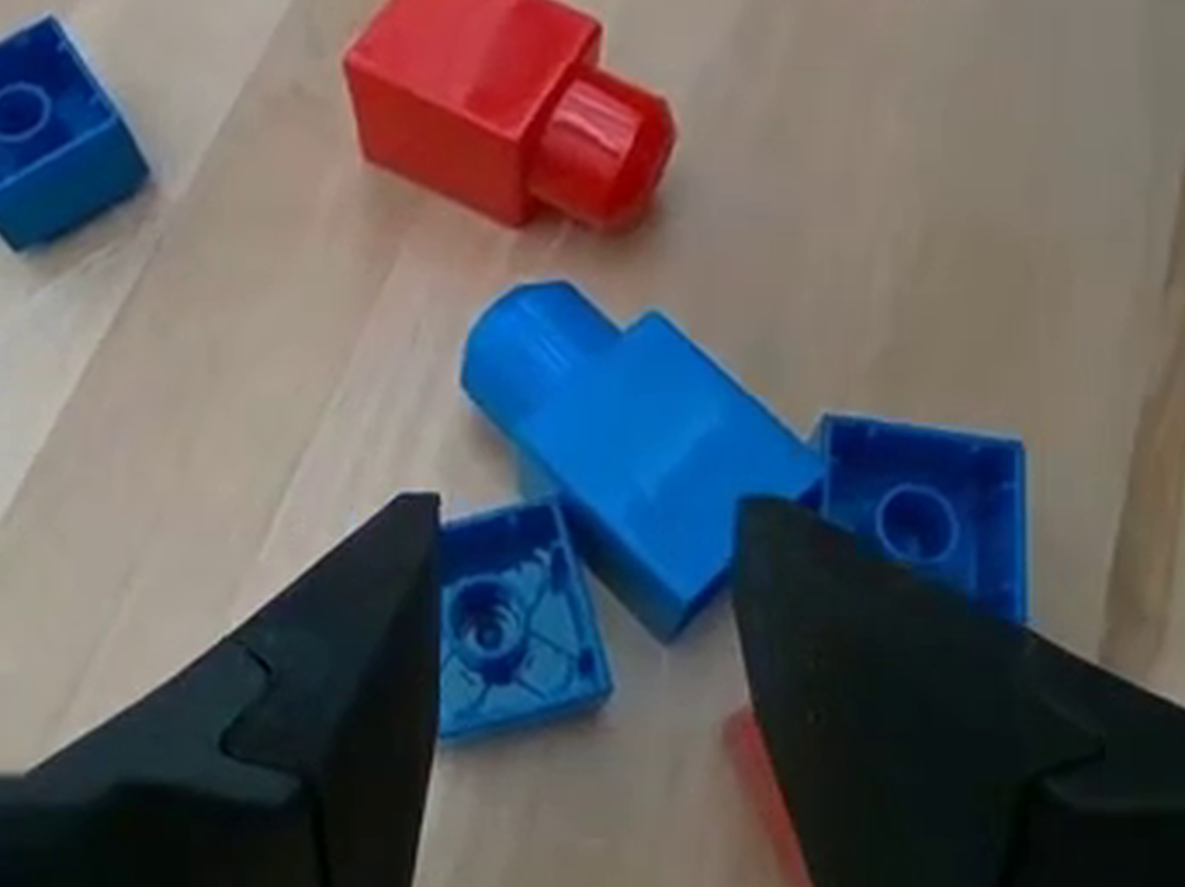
Operator: If you spun the picture half a turn, which of the small blue block at [926, 490] or the red block at [493, 112] would sit lower in the frame?
Robot: the red block
Operator: If this photo were rotated 180 degrees, would the small blue block at [926, 490] end up left of centre?
Robot: yes
Operator: Which is nearer the left edge of the frame, the red block at [493, 112] or the small blue block at [926, 490]?
Robot: the red block
